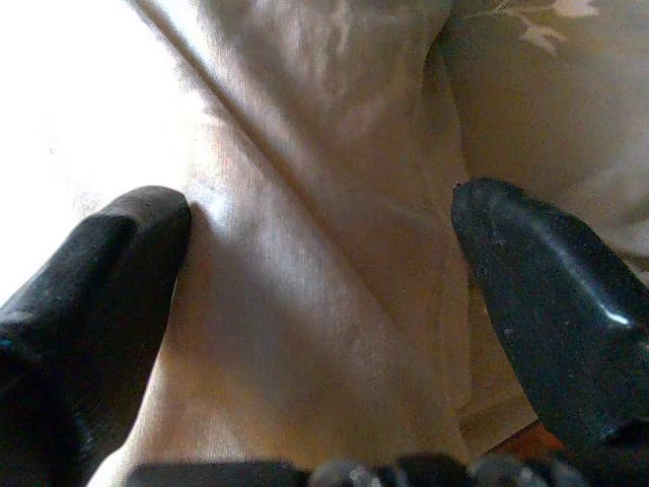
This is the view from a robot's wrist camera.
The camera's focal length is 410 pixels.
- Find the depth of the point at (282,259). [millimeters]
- 92 millimeters
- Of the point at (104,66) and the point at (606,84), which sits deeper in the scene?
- the point at (606,84)
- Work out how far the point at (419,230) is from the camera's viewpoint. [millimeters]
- 120 millimeters
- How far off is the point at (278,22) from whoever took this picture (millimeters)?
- 129 millimeters
